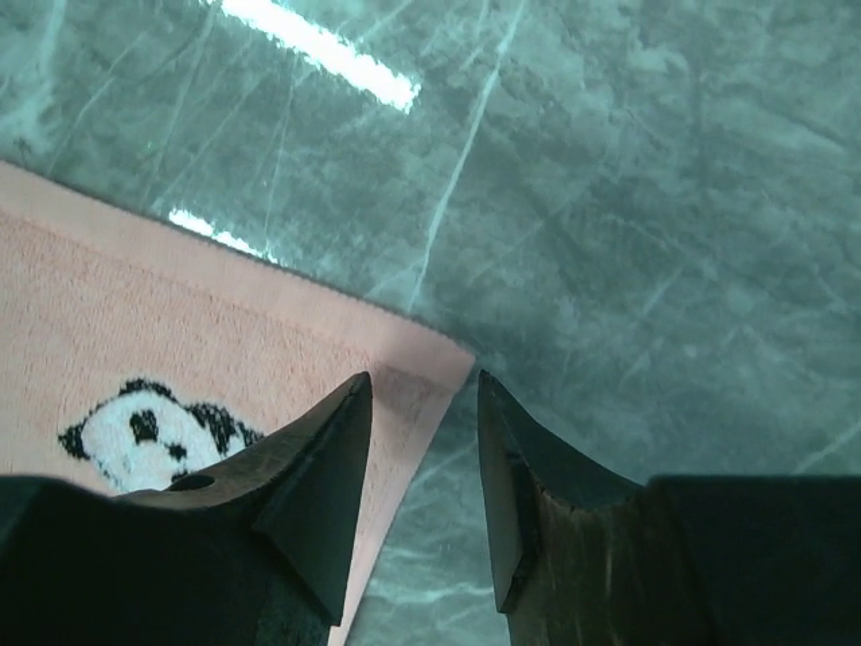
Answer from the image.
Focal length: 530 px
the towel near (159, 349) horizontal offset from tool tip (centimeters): left 8.0
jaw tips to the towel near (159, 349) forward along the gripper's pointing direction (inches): 0.5
